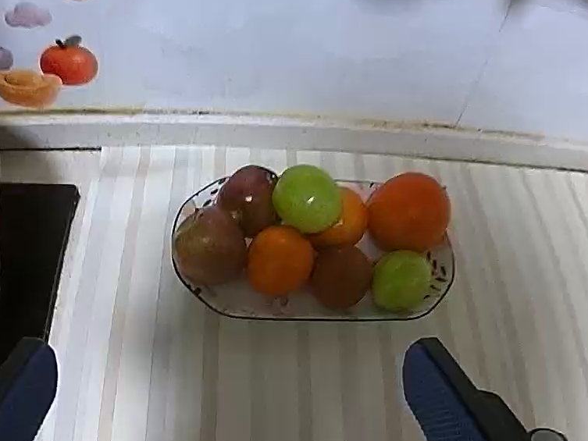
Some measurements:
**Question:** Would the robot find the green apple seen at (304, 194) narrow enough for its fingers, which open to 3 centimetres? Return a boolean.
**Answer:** false

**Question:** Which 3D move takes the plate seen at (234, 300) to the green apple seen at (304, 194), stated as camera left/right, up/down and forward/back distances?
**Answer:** right: 5.7 centimetres, up: 9.2 centimetres, back: 2.6 centimetres

